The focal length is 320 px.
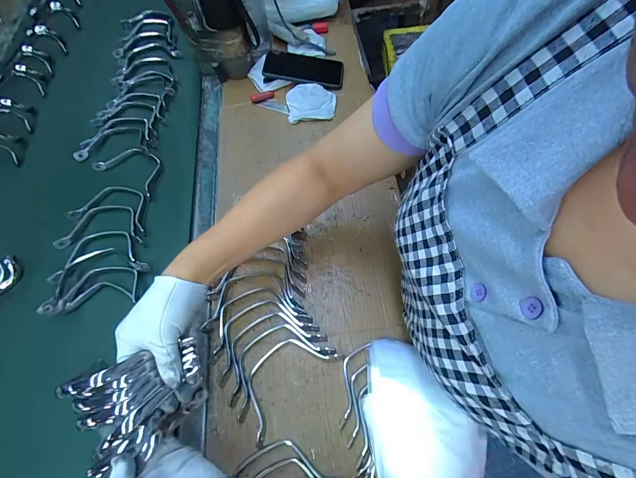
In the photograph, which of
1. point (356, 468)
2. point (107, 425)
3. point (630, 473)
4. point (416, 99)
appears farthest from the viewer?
point (356, 468)

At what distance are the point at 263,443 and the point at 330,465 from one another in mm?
83

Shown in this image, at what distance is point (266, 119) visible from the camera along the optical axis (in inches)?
24.92

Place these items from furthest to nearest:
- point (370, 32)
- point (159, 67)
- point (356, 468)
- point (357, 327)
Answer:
1. point (370, 32)
2. point (159, 67)
3. point (357, 327)
4. point (356, 468)

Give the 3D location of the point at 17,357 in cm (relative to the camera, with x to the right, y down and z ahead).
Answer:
(-40.9, 16.2, 43.3)

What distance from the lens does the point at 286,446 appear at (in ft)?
1.252

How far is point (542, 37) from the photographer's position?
0.185m

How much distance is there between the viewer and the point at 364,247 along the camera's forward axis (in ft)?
1.645

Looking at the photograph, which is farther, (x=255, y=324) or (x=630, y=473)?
(x=255, y=324)

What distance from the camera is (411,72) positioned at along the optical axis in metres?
0.262

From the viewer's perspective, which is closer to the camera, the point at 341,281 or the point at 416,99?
the point at 416,99

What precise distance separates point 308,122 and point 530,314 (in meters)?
0.529

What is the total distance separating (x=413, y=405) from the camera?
0.357m

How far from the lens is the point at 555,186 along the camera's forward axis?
171mm

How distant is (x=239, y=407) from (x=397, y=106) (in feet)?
1.284

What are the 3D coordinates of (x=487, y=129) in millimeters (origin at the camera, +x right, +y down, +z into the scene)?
(115, -74, 216)

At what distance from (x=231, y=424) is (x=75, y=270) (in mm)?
341

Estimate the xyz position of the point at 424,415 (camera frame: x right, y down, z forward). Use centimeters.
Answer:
(11.8, 19.5, 35.2)

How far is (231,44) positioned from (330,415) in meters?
0.672

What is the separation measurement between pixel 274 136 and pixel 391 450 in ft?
1.715

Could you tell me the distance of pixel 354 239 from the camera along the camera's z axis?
509mm

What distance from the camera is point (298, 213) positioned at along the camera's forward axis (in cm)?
39.6

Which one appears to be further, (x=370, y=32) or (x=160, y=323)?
(x=370, y=32)
